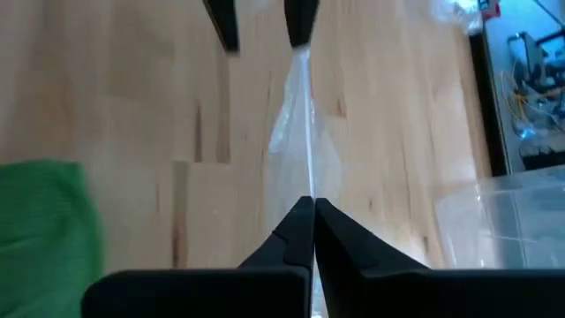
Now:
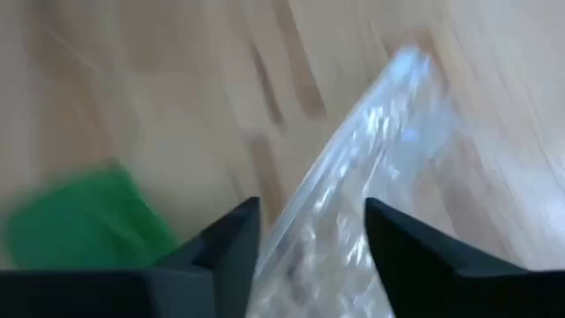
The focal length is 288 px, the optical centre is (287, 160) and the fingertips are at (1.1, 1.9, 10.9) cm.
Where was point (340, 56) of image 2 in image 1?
[249, 130]
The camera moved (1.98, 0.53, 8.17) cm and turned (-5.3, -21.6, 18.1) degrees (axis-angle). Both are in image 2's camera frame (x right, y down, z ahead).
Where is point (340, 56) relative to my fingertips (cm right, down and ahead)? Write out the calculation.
Same point in image 1: (249, 130)
Lens distortion: small
Corrected for the turn = (249, 130) rotated by (5.3, 21.6, -18.1) degrees = (345, 98)
Disparity in y = 98 - 56 = 42 px
Pixels from centre = 98 - 160 = -62 px
Depth = (focal length · move down - pixels from centre · move ahead) / disparity = (288 · 0.53 - (-62) · 8.17) / 42 = (152.64 - (-506.54)) / 42 = 659.18 / 42 = 15.7 cm
Right of the camera = (x - centre x) · depth / focal length = (340 - 287) · 15.7 / 288 = 2.9 cm
Down from the camera = (y - centre y) · depth / focal length = (56 - 160) · 15.7 / 288 = -5.7 cm
Offset = (right, down, depth) - fingertips = (2.9, -5.7, 15.7) - (1.1, 1.9, 10.9) = (1.8, -7.6, 4.8) cm
Between the fingers? no
